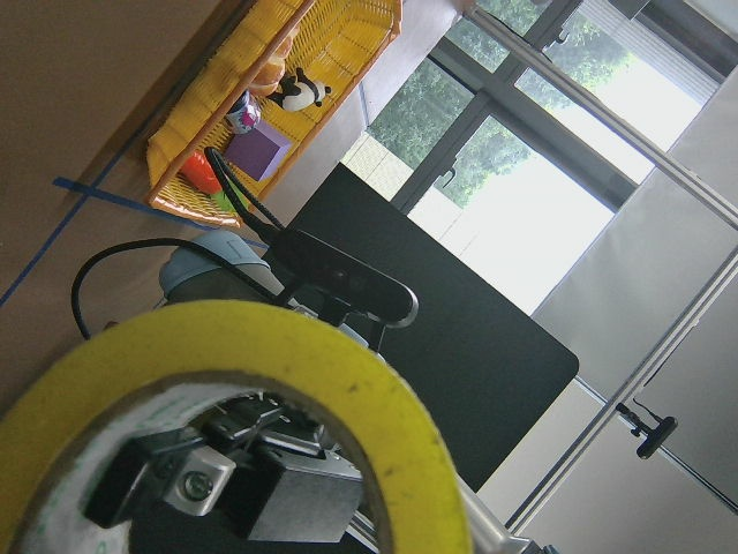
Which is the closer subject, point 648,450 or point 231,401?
point 231,401

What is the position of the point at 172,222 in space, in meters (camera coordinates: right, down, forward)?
(-0.287, -0.084, 0.781)

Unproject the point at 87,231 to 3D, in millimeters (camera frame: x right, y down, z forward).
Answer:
(-322, -56, 612)

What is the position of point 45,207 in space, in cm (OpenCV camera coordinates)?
(-31.5, -7.1, 52.0)

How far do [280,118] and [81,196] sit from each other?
1.085 feet

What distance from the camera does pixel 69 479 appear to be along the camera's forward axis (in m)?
0.153

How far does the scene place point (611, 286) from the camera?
2.433m

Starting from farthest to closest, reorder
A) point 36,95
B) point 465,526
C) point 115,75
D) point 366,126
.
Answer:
1. point 366,126
2. point 115,75
3. point 36,95
4. point 465,526

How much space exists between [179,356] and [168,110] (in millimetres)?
509

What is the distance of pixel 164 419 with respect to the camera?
176 mm

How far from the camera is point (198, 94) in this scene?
22.33 inches

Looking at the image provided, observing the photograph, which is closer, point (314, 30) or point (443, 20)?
point (314, 30)

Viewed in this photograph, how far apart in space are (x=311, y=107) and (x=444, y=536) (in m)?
0.747

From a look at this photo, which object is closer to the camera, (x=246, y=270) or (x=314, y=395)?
(x=314, y=395)

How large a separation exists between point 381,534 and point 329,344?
50mm

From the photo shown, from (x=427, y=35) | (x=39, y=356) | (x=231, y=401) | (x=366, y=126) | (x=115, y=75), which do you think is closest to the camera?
(x=231, y=401)

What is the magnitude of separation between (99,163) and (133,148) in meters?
0.044

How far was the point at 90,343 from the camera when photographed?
0.148 meters

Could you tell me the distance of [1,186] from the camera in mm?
452

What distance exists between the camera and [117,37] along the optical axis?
0.447 m

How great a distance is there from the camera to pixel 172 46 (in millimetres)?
513

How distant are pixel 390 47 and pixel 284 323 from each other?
1041 millimetres

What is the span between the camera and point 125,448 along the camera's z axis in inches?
6.66
